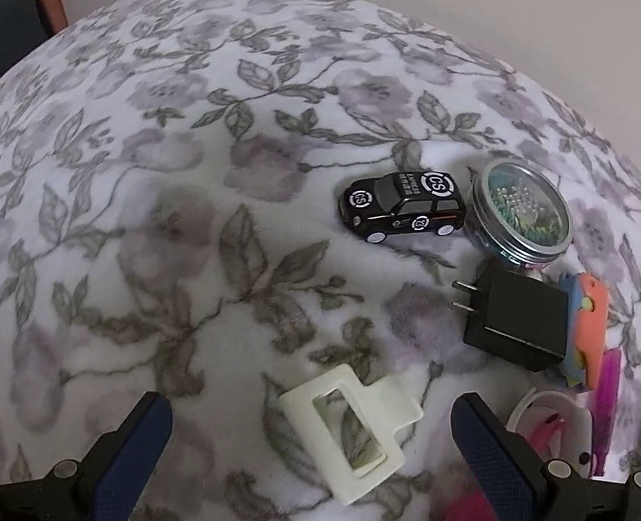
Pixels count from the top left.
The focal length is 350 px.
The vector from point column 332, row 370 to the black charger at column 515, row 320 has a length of 92 mm.
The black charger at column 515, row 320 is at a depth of 147 mm.
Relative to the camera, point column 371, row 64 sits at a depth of 275 mm.
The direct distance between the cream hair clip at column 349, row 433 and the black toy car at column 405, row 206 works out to 115 mm.
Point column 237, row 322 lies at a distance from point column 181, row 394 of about 45 mm.
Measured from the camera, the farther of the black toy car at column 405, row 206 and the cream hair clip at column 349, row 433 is the black toy car.
